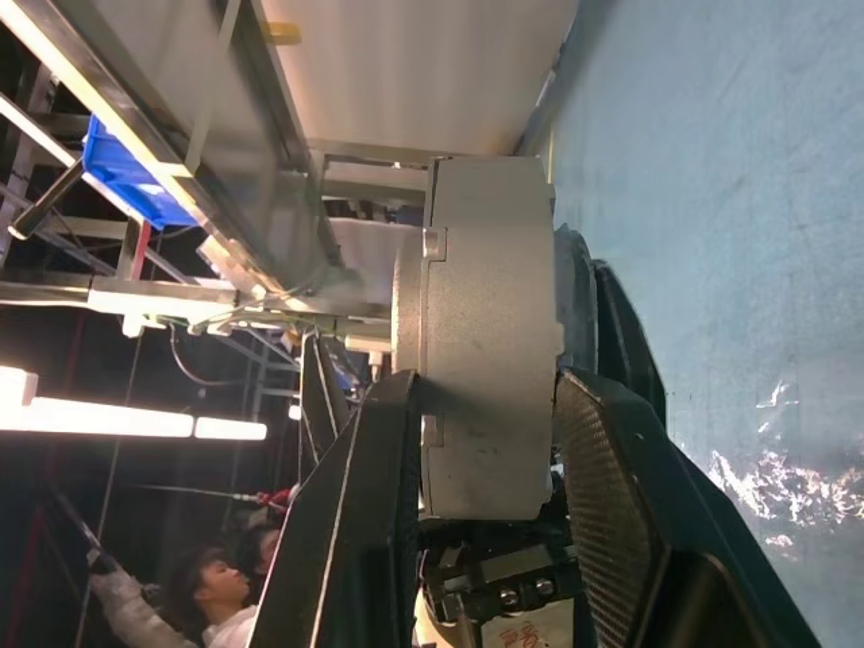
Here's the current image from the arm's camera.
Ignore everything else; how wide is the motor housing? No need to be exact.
roughly 33 millimetres
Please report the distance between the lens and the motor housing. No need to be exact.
I'd estimate 100 millimetres.
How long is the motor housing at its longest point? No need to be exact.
I make the motor housing about 76 millimetres.
